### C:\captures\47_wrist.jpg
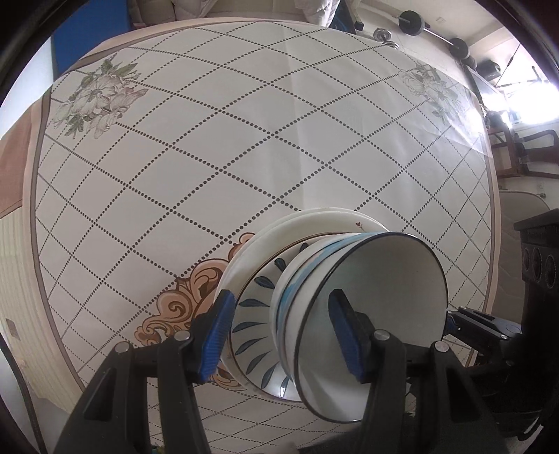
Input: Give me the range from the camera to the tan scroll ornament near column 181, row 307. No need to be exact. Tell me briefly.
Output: 0.20m from the camera.
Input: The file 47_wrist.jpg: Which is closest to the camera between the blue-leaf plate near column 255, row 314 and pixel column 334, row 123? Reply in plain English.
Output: The blue-leaf plate near column 255, row 314, by the look of it.
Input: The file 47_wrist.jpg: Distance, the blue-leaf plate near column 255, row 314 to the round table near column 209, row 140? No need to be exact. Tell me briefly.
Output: Estimated: 0.17m.
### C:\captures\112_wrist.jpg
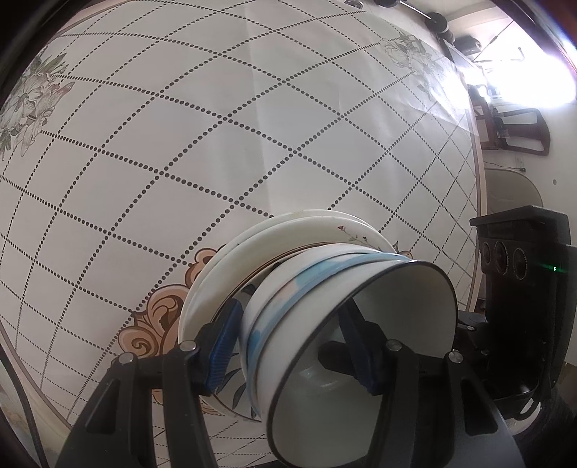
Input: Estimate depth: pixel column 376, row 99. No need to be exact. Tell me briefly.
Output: Approximately 0.19m.
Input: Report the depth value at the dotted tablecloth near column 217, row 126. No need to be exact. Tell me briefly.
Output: About 0.14m from the camera.
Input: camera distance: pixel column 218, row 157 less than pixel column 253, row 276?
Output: No.
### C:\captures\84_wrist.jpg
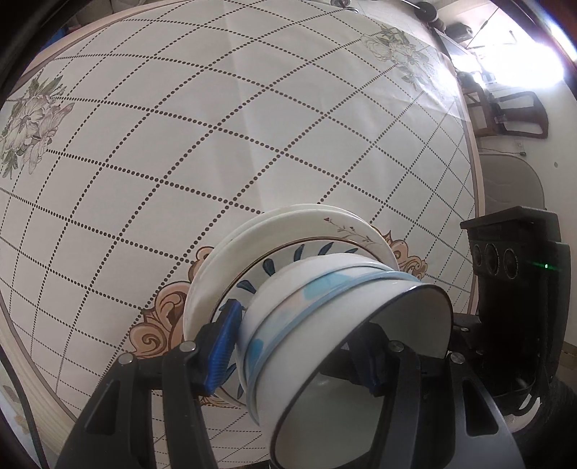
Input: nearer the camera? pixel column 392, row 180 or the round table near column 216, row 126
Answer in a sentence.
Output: The round table near column 216, row 126 is closer to the camera.
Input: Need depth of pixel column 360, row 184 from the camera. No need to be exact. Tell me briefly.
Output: About 0.21m.
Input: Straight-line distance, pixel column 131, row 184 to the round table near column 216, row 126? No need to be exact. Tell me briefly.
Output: ~0.09m
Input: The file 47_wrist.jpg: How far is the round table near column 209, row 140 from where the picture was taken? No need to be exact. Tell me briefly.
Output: Looks like 0.19m.
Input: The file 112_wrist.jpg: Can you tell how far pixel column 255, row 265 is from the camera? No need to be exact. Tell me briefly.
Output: About 0.13m from the camera.
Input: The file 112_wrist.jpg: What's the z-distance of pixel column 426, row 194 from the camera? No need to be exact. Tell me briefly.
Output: Depth: 0.24m.
